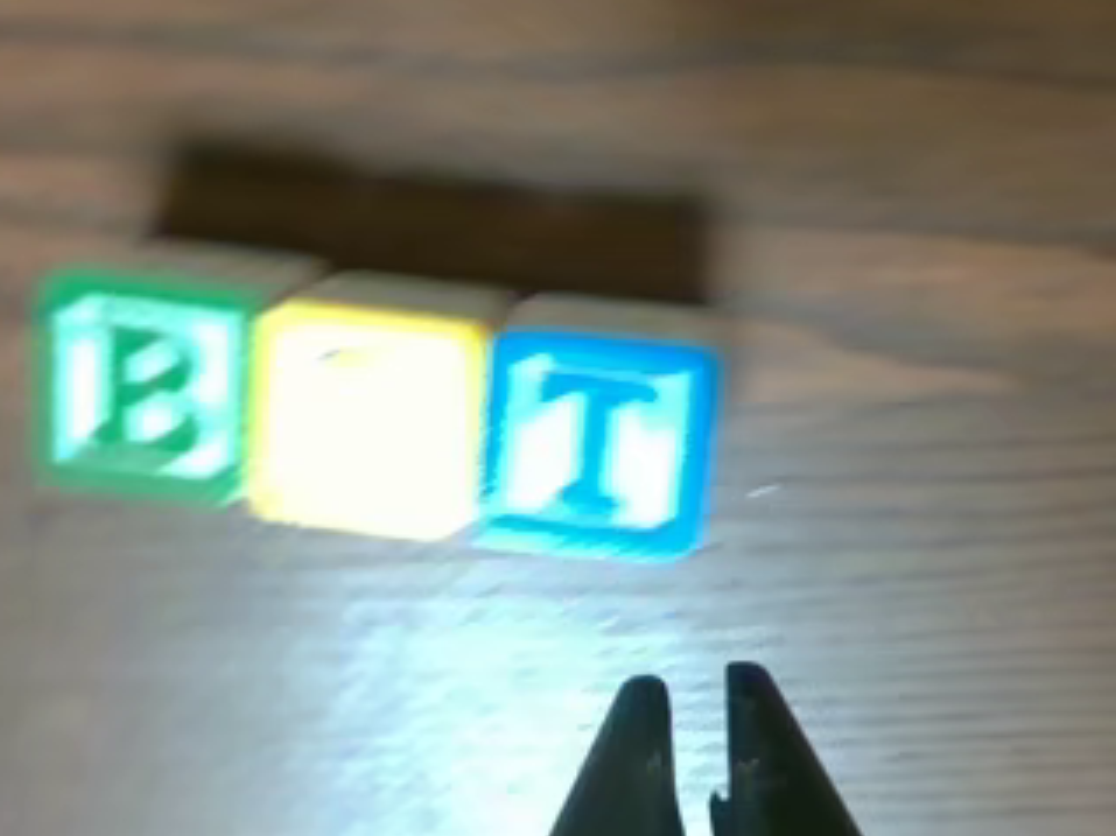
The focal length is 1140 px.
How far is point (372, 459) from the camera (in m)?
0.154
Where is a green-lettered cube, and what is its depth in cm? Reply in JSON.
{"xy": [141, 320], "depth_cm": 15.1}
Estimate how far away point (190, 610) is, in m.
0.192
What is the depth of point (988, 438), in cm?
18.3
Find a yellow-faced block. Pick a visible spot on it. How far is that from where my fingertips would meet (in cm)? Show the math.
Where the fingertips would meet: at (662, 772), depth ≈ 9.5 cm
Yellow-faced block: at (369, 400), depth ≈ 15.3 cm
Ahead = object depth - fingertip depth = 15.3 - 9.5 = 5.8 cm
Right of the fingertips ≈ -4.0 cm
Down from the fingertips ≈ -2.9 cm
Straight-line distance = sqrt(ahead^2 + right^2 + down^2) = sqrt(5.8^2 + (-4.0)^2 + (-2.9)^2) = 7.6 cm
